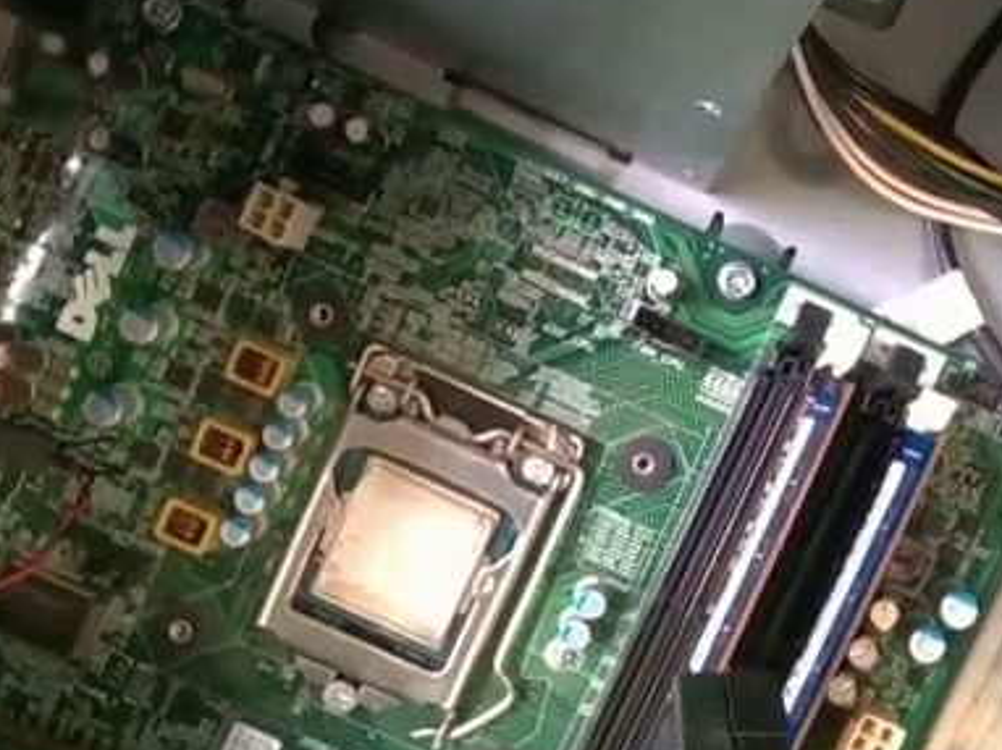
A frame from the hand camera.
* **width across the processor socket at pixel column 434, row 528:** 2 inches
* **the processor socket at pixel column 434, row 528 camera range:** 9 inches
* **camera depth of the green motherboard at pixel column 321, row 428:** 9 inches
